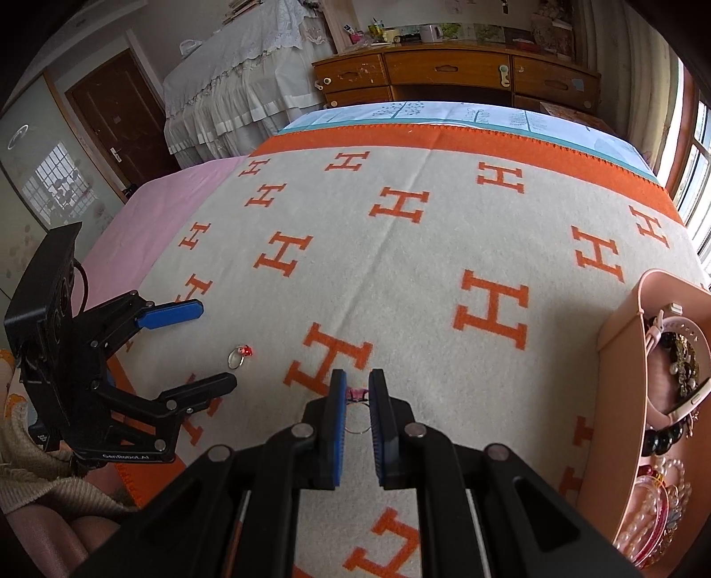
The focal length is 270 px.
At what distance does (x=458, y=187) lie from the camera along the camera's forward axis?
0.705 feet

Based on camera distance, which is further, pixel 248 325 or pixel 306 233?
pixel 306 233

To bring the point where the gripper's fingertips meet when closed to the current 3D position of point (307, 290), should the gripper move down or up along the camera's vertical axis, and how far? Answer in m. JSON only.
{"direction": "up", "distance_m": 0.048}

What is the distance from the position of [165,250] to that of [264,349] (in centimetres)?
27.6

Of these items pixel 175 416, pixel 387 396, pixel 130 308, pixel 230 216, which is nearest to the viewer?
pixel 387 396

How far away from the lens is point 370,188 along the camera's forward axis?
24.5 centimetres

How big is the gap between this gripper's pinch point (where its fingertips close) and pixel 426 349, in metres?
0.045

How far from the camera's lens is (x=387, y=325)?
0.536 ft

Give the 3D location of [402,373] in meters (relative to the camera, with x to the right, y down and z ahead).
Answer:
(0.026, 0.037, 0.145)

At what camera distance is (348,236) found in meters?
0.214

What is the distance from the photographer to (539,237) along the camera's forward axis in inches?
6.53

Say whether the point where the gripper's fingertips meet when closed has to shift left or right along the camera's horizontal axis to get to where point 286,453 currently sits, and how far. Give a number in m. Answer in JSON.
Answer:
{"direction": "left", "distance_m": 0.022}

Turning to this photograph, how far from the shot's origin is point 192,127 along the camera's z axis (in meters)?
1.329

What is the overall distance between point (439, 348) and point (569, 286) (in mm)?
103

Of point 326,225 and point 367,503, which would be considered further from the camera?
point 326,225

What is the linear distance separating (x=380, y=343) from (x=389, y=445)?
86mm

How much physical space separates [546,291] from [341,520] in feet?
0.594

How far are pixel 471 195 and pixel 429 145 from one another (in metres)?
0.113

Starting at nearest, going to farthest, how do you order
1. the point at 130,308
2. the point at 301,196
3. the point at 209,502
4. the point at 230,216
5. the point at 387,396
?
1. the point at 209,502
2. the point at 387,396
3. the point at 130,308
4. the point at 301,196
5. the point at 230,216

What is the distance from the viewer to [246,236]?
0.259 metres

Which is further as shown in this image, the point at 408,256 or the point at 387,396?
the point at 408,256

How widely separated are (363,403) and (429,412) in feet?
0.117

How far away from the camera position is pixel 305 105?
1.042 m

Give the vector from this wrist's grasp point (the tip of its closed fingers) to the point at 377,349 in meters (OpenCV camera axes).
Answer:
(0.011, -0.011, 0.028)

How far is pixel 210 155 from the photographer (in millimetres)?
1472

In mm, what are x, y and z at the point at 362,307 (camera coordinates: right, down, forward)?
(4, 0, 175)

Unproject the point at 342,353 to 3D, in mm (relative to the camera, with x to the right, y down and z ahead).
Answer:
(-8, 28, 161)
